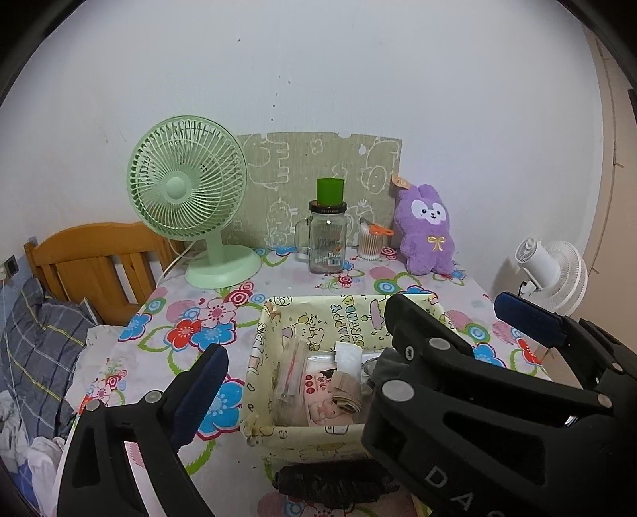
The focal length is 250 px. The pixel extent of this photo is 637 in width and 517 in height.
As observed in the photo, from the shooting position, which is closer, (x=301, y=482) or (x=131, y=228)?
(x=301, y=482)

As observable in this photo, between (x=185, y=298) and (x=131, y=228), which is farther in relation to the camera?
(x=131, y=228)

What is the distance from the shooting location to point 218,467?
0.174 meters

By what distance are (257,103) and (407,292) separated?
0.516m

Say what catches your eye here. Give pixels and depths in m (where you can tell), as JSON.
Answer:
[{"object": "pink printed pack", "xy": [325, 408], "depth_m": 0.206}, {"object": "wooden headboard", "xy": [96, 267]}, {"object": "clear zip bag", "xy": [293, 370]}, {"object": "cotton swab pot", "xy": [370, 243], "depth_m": 0.534}, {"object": "glass jar", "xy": [327, 243]}, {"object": "purple plush rabbit", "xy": [426, 231], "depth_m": 0.483}]

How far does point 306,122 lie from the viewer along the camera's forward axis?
1.520 feet

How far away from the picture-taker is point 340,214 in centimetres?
44.2

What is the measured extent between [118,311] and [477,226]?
1220 millimetres

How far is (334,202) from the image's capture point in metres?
0.434

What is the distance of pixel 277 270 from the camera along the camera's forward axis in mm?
510

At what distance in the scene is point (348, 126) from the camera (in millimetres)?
473

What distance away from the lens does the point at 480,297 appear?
0.429m

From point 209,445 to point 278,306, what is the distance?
0.175m

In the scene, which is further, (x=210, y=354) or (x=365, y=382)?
(x=365, y=382)

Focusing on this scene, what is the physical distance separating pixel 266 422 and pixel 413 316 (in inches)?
5.49

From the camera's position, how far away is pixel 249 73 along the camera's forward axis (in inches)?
15.16

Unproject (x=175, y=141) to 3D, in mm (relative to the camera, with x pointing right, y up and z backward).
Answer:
(-214, 201, -272)

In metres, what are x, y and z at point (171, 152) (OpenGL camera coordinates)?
(-0.219, 0.185, -0.275)
